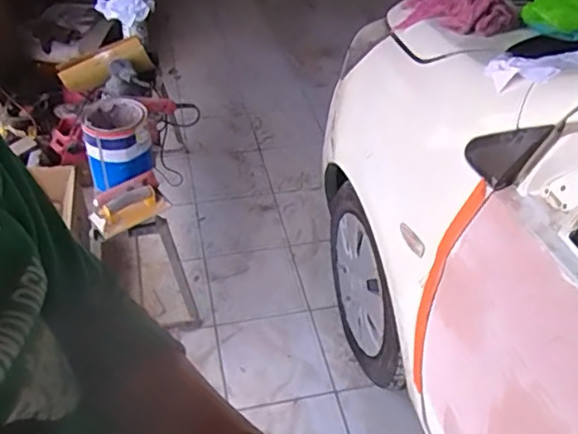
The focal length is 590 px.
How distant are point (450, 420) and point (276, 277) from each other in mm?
1054

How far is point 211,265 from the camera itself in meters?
2.123

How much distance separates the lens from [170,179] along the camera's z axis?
2.251 meters

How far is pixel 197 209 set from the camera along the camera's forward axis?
7.637 feet

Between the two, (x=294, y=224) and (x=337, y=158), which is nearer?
(x=337, y=158)

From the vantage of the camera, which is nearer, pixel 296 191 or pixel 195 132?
pixel 296 191

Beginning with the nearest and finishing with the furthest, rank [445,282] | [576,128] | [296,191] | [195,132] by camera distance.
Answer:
[576,128] < [445,282] < [296,191] < [195,132]

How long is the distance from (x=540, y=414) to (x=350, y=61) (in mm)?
1058

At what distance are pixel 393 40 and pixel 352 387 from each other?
95.7 centimetres

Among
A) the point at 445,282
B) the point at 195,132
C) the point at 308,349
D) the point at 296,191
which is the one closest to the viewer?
the point at 445,282

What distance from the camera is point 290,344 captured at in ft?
6.002

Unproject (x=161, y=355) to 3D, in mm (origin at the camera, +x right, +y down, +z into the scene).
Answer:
(-97, 106, 452)

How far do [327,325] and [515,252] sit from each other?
109.0 centimetres

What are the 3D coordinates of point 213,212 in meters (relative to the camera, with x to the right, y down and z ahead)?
(-0.301, -0.018, 2.359)

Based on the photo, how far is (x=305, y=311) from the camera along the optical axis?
1937mm

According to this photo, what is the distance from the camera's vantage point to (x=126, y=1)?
85.17 inches

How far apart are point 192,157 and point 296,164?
45.9cm

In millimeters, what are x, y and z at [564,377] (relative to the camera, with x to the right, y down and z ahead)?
(345, 201, 745)

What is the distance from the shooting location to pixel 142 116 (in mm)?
1602

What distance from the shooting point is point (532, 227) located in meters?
0.830

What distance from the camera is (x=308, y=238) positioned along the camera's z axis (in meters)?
2.208

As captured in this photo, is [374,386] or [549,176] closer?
[549,176]

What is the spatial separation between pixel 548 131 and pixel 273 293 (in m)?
1.312
